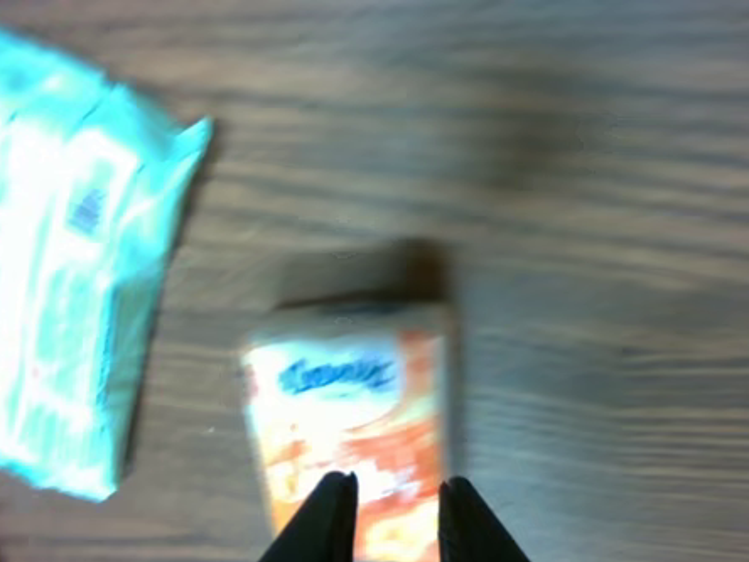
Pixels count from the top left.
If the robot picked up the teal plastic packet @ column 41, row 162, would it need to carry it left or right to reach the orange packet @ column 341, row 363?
Right

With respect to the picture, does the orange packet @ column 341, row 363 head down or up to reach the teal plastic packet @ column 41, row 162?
Up

